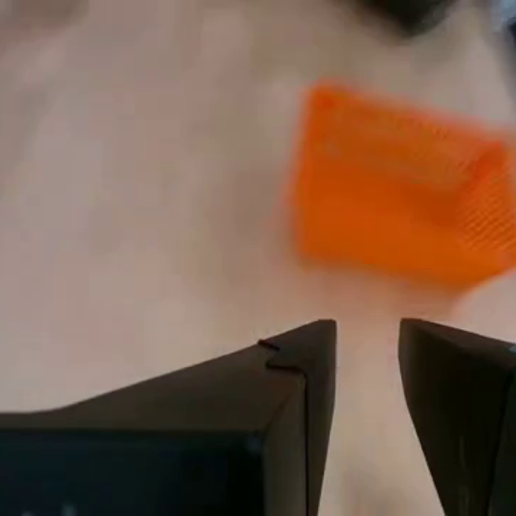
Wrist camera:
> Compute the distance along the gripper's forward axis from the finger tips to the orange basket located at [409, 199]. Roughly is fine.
about 0.24m
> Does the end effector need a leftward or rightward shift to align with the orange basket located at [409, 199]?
right
